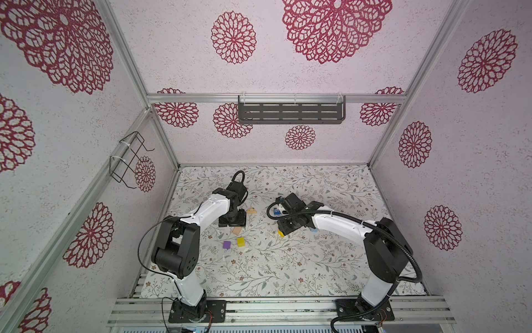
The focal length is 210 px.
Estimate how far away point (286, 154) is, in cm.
124.2
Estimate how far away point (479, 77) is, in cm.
65.5
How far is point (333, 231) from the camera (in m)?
0.60
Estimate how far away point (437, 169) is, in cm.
82.0
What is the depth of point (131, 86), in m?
0.88
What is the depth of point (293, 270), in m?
0.86
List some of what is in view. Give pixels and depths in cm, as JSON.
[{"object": "yellow-green wood cube", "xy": [241, 242], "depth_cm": 91.1}, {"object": "aluminium base rail", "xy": [223, 312], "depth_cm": 75.1}]
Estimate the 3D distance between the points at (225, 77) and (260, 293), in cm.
90.2
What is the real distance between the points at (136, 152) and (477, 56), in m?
1.24
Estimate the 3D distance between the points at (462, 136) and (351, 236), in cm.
57.1
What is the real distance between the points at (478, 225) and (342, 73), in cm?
73.5
